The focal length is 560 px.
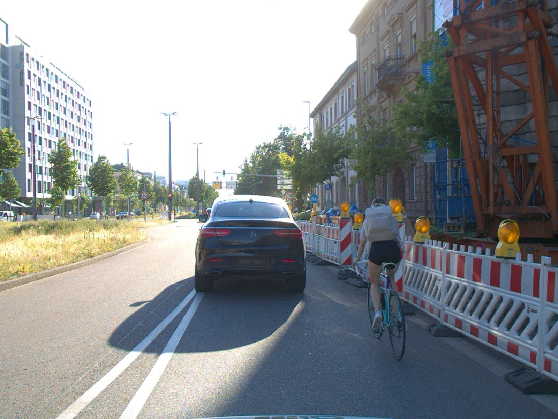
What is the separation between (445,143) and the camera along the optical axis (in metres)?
17.0

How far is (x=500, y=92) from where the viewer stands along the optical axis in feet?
29.6

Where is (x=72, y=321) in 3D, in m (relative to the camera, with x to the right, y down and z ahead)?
(-2.76, 1.43, 7.48)

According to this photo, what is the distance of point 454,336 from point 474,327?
52 cm

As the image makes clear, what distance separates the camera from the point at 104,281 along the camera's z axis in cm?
1157

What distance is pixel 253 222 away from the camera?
923 cm

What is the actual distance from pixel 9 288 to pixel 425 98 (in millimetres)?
11652

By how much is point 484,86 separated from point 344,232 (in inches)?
187

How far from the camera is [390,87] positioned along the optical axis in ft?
114

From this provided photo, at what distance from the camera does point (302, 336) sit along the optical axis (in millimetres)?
6777

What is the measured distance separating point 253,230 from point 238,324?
2126 millimetres

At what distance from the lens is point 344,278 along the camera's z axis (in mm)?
12477

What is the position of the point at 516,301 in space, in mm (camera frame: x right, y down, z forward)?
(2340, 867, 5592)

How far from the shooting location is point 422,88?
1581 centimetres

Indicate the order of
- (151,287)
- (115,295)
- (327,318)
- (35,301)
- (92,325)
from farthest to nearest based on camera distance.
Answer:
(151,287)
(115,295)
(35,301)
(327,318)
(92,325)

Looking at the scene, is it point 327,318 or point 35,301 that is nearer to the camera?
point 327,318

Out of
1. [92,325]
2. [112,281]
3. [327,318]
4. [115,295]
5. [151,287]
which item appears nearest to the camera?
[92,325]

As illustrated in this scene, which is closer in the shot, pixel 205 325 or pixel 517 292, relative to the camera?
pixel 517 292

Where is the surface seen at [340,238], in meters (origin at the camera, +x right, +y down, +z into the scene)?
(1.38, 0.62, 12.66)

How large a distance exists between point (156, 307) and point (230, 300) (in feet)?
4.33

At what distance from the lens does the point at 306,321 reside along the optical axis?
7.67 meters

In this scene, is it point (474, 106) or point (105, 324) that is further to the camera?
point (474, 106)

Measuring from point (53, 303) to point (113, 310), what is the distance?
1.36m
